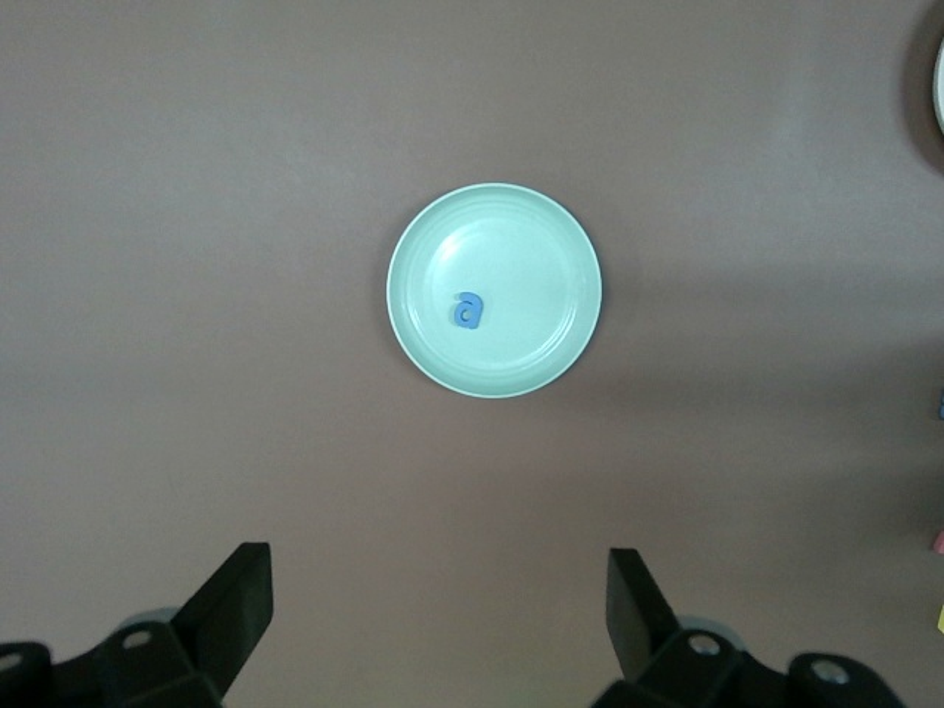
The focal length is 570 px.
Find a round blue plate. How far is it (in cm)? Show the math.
Pixel: (493, 280)
Edge pixels: (418, 366), (570, 214)
Size in the image = sqrt((570 - 418)**2 + (366 - 214)**2) = 215 px
Actual size ~ 20.0 cm
Depth = focal length * actual size / size in the image = 570 * 20.0 / 215 = 53.0 cm
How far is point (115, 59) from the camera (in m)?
0.511
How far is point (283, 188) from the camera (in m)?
0.536
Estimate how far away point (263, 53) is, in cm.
51.0
